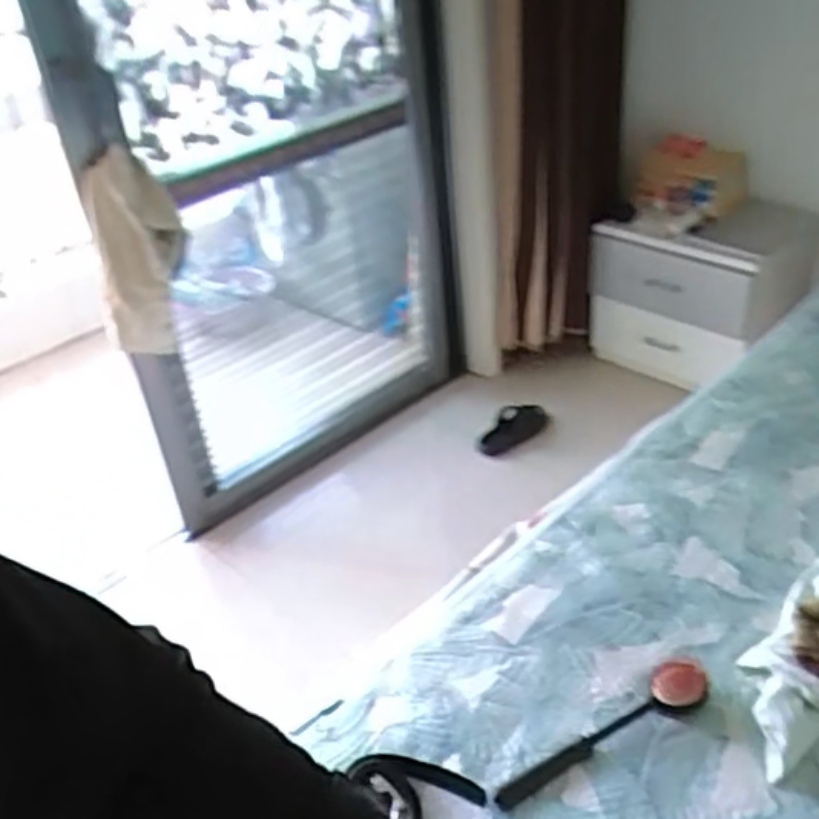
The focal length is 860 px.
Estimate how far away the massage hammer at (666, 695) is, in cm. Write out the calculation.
Edge pixels: (496, 793), (708, 676)
Real size across the line of sight: about 33.4 cm
Size in the image = sqrt((708 - 496)^2 + (793 - 676)^2) = 242 px
Distance from the camera = focal length * real size / size in the image = 860 * 33.4 / 242 = 118.7 cm
